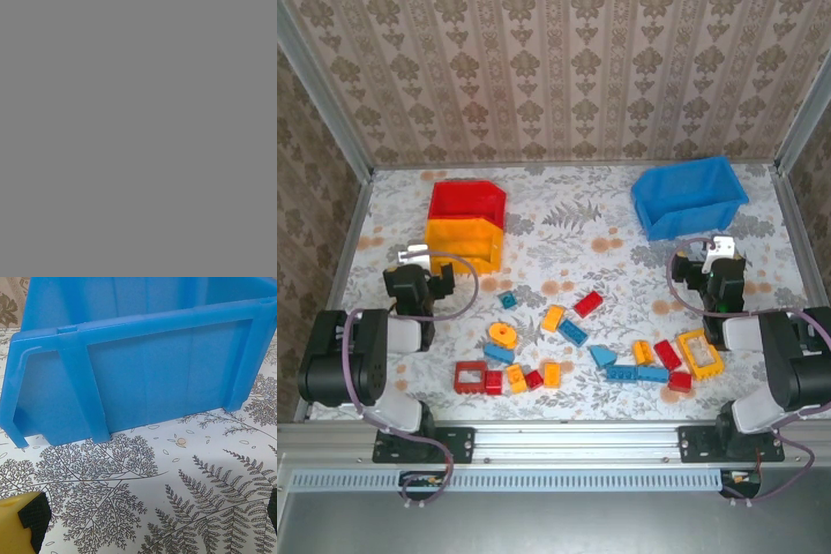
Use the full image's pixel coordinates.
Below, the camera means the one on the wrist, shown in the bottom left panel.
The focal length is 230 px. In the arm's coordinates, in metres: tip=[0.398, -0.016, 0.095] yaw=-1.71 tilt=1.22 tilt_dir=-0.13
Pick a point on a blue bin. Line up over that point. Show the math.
Blue bin: pixel (143, 363)
Going straight down, the gripper lands at: (161, 553)
Error right in the image ≈ -0.010 m
Error up in the image ≈ 0.105 m
Image right, in the arm's axes = (cos(yaw), sin(yaw)) = (cos(-1.71), sin(-1.71)) = (-0.139, -0.990)
Image up, in the arm's axes = (-sin(yaw), cos(yaw)) = (0.990, -0.139)
Move = error right × image right + error up × image up = -0.010 × (-0.139, -0.990) + 0.105 × (0.990, -0.139) = (0.105, -0.005) m
Goal = tip + move = (0.398, -0.016) + (0.105, -0.005) = (0.503, -0.021) m
Length of the move = √(0.105² + (-0.005)²) = 0.105 m
Lined up to begin with (within 0.02 m)? 0.105 ≥ 0.02, so no
